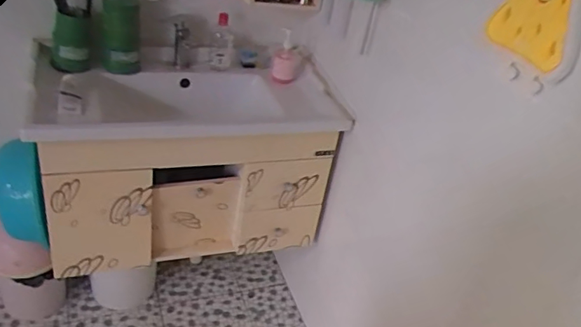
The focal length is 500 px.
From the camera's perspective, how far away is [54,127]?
1156 millimetres

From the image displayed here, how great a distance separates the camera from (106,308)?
1819 mm

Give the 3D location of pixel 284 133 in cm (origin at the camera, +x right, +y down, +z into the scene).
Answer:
(-1.6, -8.1, 135.3)

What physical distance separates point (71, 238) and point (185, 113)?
483 mm

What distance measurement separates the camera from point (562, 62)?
0.779 meters

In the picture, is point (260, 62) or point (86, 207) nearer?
point (86, 207)

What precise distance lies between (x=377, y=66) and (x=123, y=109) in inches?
29.47

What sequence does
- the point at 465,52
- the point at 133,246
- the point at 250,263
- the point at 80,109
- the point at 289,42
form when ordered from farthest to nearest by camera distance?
the point at 250,263 > the point at 289,42 > the point at 133,246 > the point at 80,109 > the point at 465,52

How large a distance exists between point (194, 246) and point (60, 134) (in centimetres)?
57.1

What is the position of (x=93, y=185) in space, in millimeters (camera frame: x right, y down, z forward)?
(-499, 56, 1285)

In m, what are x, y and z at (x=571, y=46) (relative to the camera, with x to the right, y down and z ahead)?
(0.430, -0.178, 0.761)

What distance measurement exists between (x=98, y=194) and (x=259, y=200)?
44.7 cm

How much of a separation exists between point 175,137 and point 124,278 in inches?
35.77

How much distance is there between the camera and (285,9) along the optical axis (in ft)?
5.075

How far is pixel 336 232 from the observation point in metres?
1.699

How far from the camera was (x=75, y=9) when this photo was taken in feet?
4.668

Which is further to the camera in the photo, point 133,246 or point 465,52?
point 133,246

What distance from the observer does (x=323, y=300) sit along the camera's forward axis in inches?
70.39

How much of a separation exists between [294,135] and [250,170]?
0.169 meters

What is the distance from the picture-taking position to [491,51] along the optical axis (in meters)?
0.920

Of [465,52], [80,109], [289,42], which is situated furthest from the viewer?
[289,42]

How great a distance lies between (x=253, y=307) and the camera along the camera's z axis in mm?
1918
